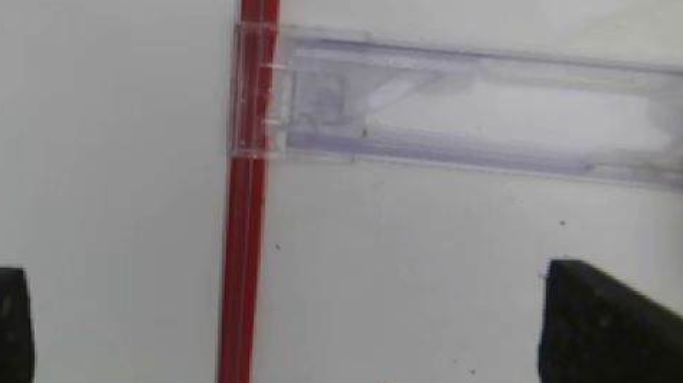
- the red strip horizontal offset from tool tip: 0.6in left
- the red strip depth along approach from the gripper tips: 3.7in
